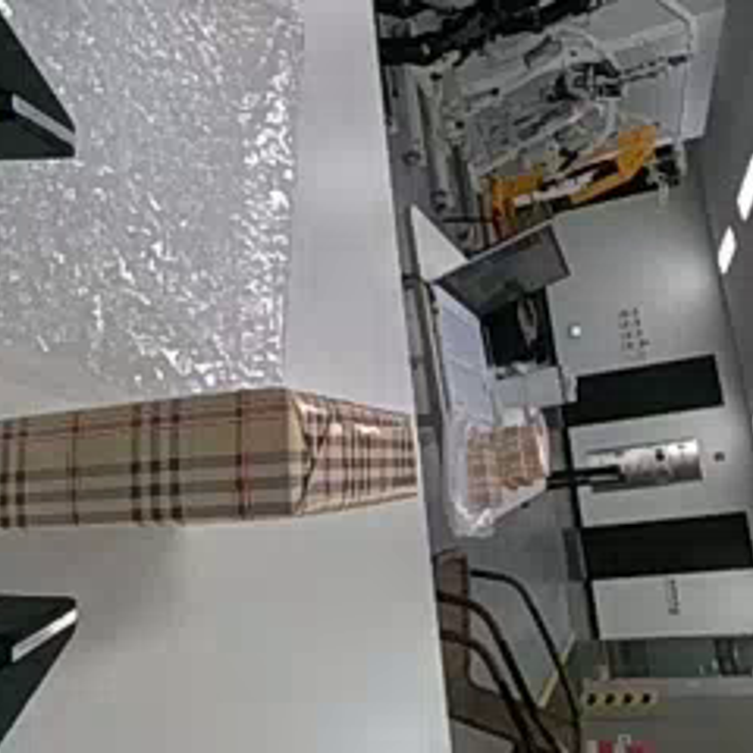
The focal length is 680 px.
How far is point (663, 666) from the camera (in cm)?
626.5
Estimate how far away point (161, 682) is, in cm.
25.0
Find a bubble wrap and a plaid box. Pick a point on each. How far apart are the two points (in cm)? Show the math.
Bubble wrap: pixel (98, 258), depth ~ 25.6 cm
Plaid box: pixel (252, 453), depth ~ 16.5 cm
Difference in the image plane ~ 9.9 cm
Depth difference = 25.6 - 16.5 = 9.1 cm
Total distance = sqrt(difference in the image plane**2 + depth difference**2) = sqrt(9.9**2 + 9.1**2) = 13.4 cm
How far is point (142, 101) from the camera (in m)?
0.30
